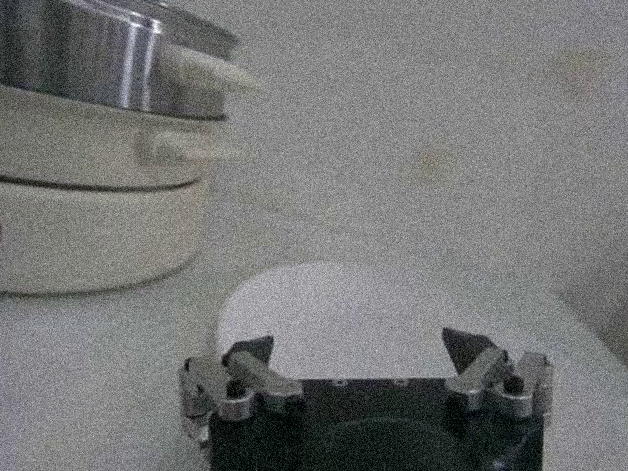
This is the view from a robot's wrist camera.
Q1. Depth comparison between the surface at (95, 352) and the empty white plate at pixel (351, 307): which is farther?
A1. the empty white plate at pixel (351, 307)

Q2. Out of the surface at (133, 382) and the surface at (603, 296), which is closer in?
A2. the surface at (133, 382)

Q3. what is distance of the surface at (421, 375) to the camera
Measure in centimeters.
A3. 33.9 cm

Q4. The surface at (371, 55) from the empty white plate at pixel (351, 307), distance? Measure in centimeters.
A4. 39.7 cm

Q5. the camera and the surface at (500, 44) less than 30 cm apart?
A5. no

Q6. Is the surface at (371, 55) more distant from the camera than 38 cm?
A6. yes

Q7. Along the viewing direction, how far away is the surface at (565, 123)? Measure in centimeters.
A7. 59.3 cm

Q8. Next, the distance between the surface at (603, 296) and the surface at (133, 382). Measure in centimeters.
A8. 68.5 cm

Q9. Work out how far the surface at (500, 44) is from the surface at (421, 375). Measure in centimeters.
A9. 49.2 cm

